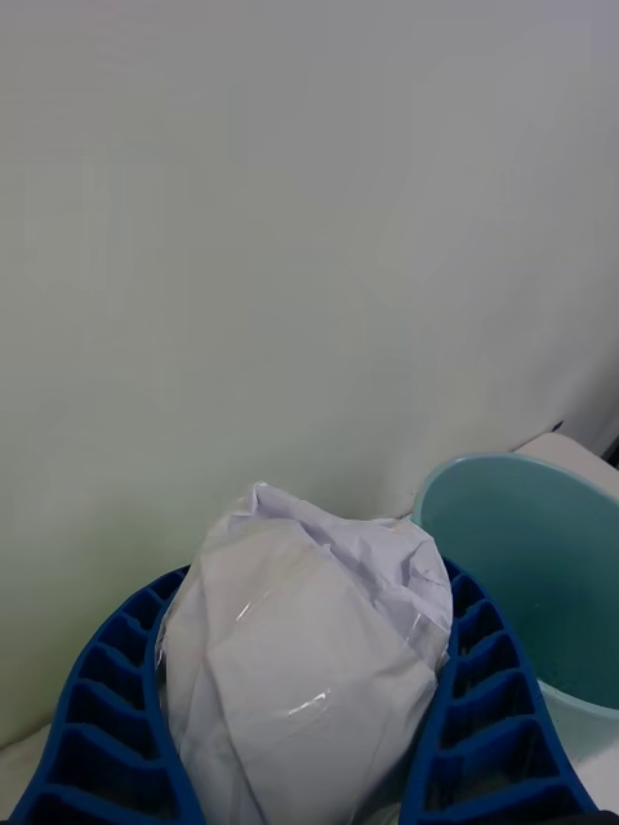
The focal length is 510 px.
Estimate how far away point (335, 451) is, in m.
0.40
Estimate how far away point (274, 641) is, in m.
0.09
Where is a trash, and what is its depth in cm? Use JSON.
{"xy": [290, 660], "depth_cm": 8.5}
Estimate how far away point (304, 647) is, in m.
0.09
